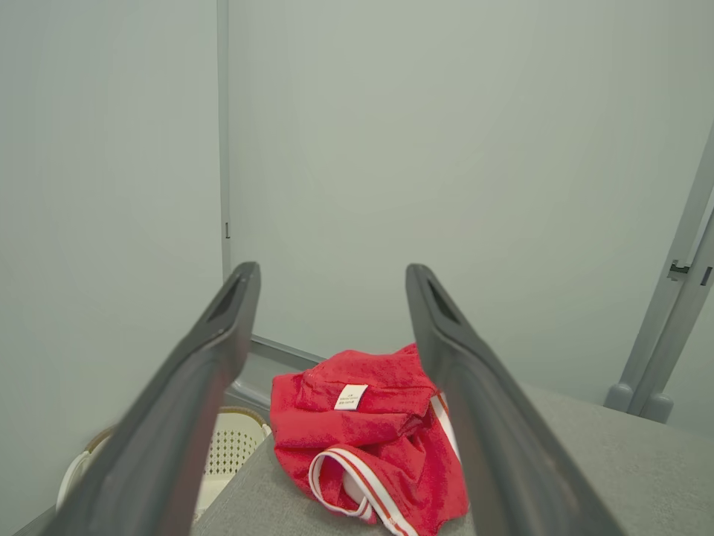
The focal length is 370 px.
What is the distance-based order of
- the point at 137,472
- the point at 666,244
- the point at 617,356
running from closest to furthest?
the point at 137,472
the point at 666,244
the point at 617,356

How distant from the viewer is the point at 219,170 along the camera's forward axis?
68.2 cm

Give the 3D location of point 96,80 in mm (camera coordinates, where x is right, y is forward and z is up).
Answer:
(-339, 426, 247)

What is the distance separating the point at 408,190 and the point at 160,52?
0.52 metres

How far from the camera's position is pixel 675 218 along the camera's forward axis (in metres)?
0.65

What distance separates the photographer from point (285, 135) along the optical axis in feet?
2.73

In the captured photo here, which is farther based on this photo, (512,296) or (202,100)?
(512,296)

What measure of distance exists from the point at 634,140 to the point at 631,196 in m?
0.09

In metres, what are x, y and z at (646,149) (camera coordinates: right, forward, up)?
(0.485, 0.637, 0.200)

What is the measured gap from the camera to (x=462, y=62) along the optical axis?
68.0cm

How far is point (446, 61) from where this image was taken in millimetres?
687

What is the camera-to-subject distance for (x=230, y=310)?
0.273 feet

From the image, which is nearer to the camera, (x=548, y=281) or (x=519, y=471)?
(x=519, y=471)

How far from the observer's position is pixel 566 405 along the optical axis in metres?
0.47

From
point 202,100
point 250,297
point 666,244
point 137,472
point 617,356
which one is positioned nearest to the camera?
point 137,472

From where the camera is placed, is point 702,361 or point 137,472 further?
point 702,361

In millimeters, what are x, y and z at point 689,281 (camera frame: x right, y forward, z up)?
(583, 679, -24)

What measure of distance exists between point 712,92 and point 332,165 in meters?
0.65

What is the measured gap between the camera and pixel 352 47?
0.73 metres

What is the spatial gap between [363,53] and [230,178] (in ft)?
1.43

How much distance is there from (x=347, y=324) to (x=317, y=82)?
22.47 inches

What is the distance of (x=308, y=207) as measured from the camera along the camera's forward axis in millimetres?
866

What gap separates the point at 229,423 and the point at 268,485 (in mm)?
411
